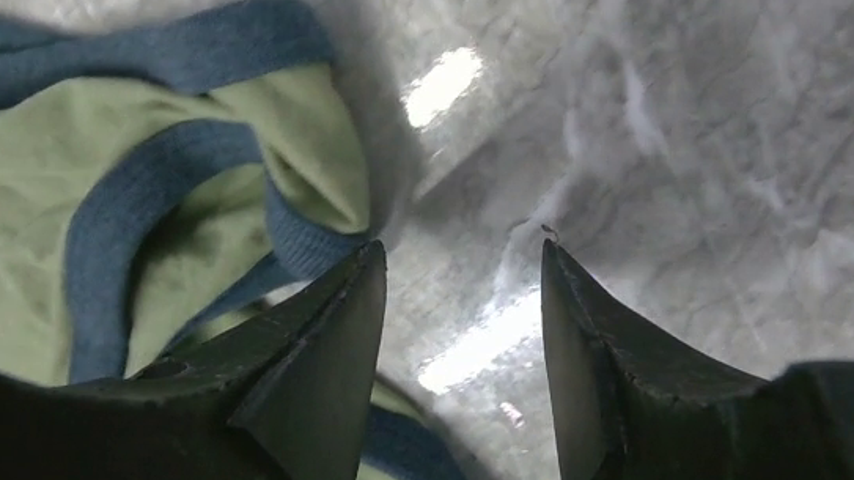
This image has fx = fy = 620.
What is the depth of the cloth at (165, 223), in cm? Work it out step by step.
Real span ≈ 7.9 cm
Endpoints: (155, 27), (171, 341)
Span in the image = √((171 − 155)² + (341 − 27)²) = 314 px
Depth = focal length × real span / span in the image = 620 × 7.9 / 314 = 15.6 cm
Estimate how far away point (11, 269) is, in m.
0.173
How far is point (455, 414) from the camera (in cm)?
17.9
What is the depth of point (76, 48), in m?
0.156
